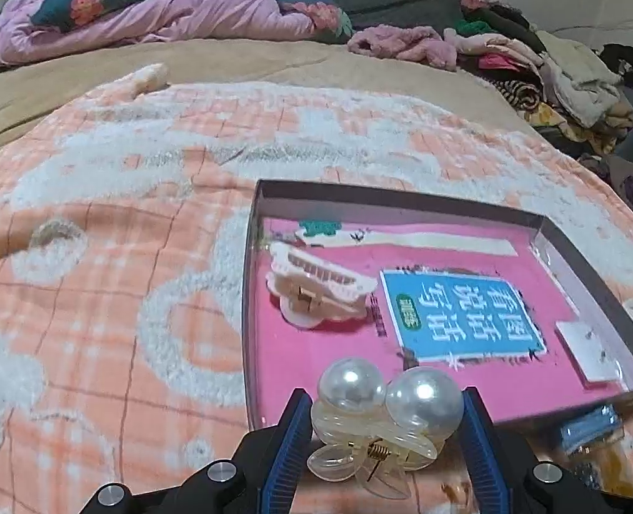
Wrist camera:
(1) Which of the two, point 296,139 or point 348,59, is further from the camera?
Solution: Point 348,59.
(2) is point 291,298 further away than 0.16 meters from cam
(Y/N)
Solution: Y.
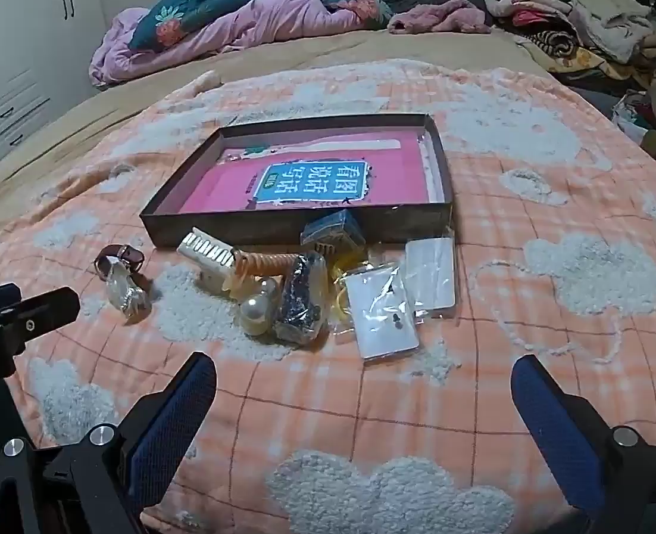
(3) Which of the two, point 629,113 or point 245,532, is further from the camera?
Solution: Point 629,113.
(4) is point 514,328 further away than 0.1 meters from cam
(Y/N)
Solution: Y.
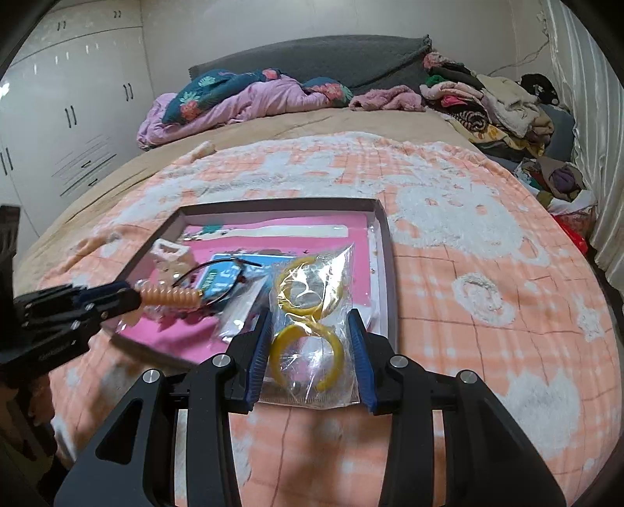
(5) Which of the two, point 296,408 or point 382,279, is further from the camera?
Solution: Point 382,279.
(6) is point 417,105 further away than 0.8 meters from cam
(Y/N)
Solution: Y.
